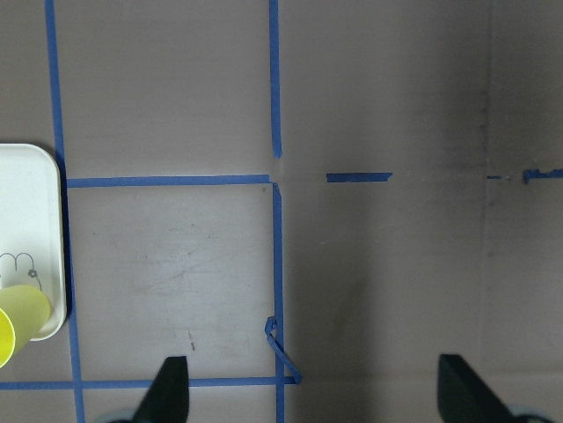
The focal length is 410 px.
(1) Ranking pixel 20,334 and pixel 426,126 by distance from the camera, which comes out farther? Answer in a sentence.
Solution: I'd go with pixel 426,126.
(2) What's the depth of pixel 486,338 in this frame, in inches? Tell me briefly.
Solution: About 19.0 inches.
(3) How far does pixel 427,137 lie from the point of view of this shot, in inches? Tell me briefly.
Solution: Close to 17.9 inches.
